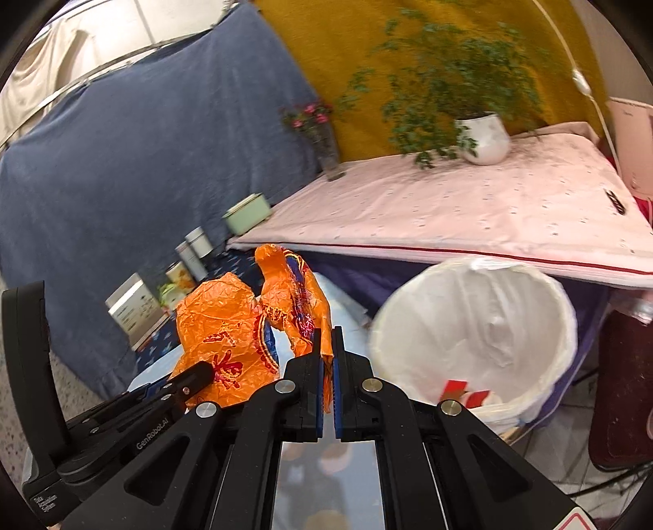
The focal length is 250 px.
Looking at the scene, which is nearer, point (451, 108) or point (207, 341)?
point (207, 341)

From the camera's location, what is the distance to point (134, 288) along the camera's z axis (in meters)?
0.85

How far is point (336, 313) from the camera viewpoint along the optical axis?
0.42 m

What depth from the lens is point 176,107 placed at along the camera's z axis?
31.85 inches

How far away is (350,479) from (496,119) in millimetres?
794

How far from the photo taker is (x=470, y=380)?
38.5cm

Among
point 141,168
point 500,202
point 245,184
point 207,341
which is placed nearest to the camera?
point 207,341

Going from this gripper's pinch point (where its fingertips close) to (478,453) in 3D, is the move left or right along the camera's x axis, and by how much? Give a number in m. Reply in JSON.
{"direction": "right", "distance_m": 0.042}

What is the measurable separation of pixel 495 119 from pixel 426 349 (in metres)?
0.60

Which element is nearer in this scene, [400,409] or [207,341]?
[400,409]

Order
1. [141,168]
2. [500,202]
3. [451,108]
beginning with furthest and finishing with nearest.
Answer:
[141,168] → [451,108] → [500,202]

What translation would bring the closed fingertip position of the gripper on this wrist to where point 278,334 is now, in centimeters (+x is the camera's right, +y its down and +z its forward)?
(-8.9, 7.1, 30.2)

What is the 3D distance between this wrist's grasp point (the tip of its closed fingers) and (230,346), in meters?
0.09

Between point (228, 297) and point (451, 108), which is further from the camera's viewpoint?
point (451, 108)

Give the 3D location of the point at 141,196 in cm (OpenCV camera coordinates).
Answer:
(-79.2, -32.9, 82.3)

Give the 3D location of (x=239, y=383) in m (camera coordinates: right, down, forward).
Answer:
(-0.068, 0.084, 0.174)

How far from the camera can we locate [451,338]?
41.8cm

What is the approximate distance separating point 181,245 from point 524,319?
118.9cm

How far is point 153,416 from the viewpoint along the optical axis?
3.15 inches

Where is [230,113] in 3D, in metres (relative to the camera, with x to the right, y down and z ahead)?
(-0.468, -0.768, 0.966)

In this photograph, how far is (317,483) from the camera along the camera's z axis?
0.19 metres

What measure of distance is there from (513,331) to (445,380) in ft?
0.52

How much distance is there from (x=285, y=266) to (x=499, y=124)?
68.8 cm

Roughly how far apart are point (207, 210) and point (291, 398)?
1160mm

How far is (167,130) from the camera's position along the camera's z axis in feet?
2.69

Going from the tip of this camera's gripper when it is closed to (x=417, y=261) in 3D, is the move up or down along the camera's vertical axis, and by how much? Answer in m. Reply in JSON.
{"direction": "up", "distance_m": 0.059}

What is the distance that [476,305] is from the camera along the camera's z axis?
35.9 cm
